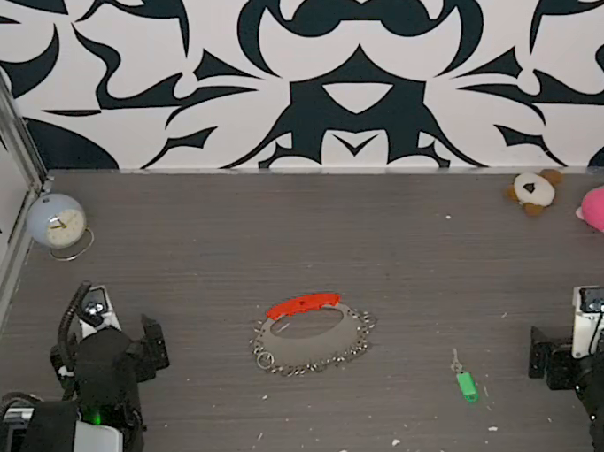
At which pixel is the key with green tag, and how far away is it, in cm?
(467, 383), 97.3 cm
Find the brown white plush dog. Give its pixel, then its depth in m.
(533, 193), 1.182 m
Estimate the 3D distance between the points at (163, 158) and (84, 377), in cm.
63.3
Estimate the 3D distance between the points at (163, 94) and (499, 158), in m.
0.630
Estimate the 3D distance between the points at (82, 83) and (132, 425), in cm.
64.7
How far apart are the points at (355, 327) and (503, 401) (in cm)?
23.7
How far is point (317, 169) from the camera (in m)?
1.281
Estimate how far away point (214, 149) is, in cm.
125.1
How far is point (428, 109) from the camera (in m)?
1.193
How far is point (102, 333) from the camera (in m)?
0.769
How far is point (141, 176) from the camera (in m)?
1.271
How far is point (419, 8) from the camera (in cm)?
104.4
